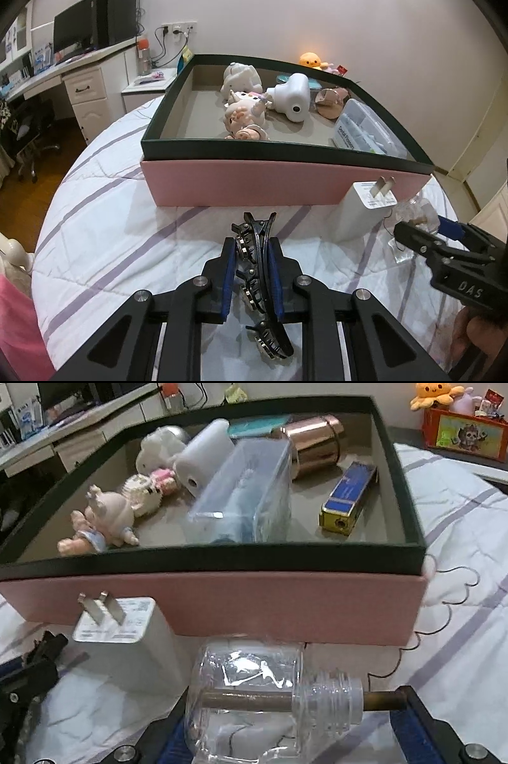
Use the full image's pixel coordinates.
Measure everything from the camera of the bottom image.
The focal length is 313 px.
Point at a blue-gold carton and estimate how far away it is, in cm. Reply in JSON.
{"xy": [350, 498], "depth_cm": 19.0}
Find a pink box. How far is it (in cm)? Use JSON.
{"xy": [254, 604], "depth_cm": 13.1}
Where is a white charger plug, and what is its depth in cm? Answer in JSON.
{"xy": [127, 639], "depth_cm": 10.6}
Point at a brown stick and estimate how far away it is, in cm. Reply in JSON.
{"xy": [380, 700], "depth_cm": 9.7}
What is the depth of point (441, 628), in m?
0.145
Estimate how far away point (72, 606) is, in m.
0.152
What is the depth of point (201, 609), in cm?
13.8
